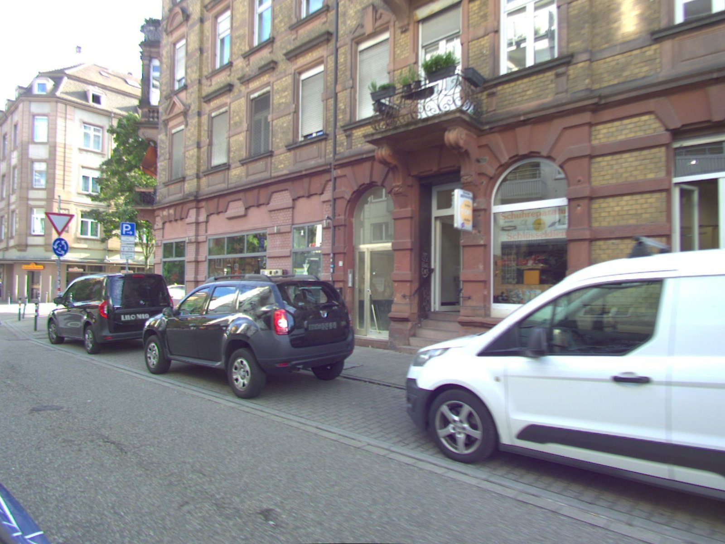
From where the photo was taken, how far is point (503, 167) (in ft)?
28.6

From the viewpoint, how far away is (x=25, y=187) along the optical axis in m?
34.4

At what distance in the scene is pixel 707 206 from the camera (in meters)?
9.28

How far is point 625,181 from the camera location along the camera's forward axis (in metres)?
7.35

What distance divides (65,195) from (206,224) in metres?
26.3

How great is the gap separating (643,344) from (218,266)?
49.2ft

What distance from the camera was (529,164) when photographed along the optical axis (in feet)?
28.4

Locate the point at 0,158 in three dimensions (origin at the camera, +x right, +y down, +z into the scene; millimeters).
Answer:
(-32567, -9880, 40092)

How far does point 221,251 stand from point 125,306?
6402 mm

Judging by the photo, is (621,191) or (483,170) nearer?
(621,191)

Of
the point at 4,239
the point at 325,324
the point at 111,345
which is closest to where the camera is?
the point at 325,324

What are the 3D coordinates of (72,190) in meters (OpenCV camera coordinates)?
(-23.05, -6.33, 35.56)

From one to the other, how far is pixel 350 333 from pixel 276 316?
1.29m

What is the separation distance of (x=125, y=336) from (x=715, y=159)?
13403 millimetres

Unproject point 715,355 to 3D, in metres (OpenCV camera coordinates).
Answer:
(2.20, 0.50, 2.85)

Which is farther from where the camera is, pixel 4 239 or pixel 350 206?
pixel 4 239

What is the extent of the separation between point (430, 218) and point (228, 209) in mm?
7721

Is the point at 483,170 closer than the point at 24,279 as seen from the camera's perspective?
Yes

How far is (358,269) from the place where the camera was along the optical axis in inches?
449

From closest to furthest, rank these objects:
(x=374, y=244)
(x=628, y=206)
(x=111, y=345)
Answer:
(x=628, y=206) < (x=111, y=345) < (x=374, y=244)

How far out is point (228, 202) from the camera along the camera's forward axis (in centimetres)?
1508

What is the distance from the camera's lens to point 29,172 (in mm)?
34548

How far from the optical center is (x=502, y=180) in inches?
351
